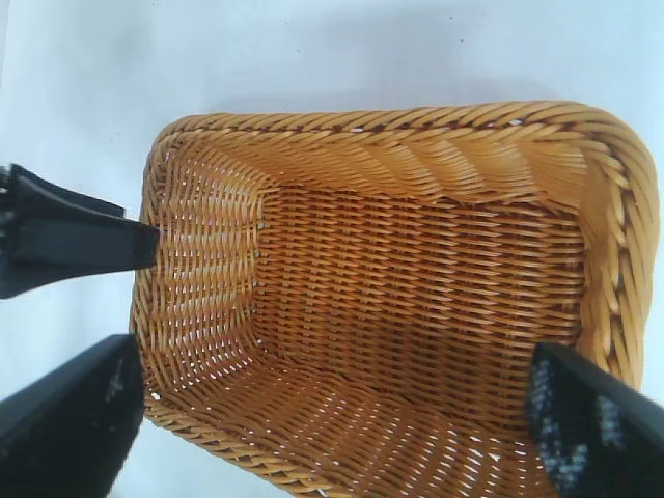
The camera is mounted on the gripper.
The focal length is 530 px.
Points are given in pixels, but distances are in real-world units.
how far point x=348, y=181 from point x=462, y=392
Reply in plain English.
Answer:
Between point x=348, y=181 and point x=462, y=392, the distance is 13.7 centimetres.
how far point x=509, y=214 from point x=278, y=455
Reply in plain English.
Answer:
Between point x=509, y=214 and point x=278, y=455, the distance is 17.5 centimetres.
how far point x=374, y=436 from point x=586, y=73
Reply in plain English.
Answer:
Between point x=374, y=436 and point x=586, y=73, the distance is 22.0 centimetres.
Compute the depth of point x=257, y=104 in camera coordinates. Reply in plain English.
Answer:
The distance from the camera to point x=257, y=104 is 38.8 centimetres.
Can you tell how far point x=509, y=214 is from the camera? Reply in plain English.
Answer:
From the lens, point x=509, y=214 is about 27.8 centimetres away.
